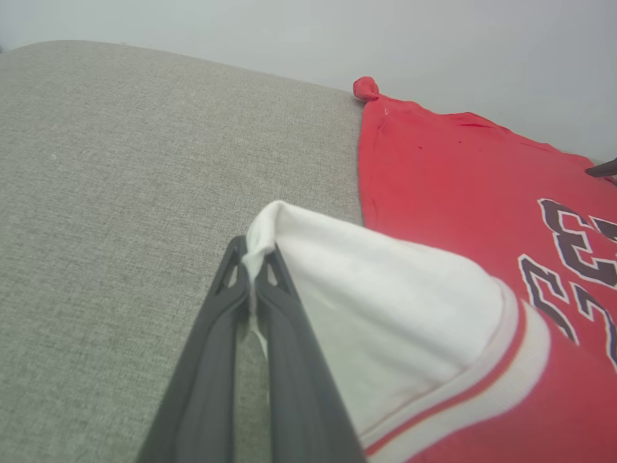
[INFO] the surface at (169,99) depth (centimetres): 26.2
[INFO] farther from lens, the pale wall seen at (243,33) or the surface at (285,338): pale wall seen at (243,33)
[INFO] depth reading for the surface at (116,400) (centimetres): 11.2
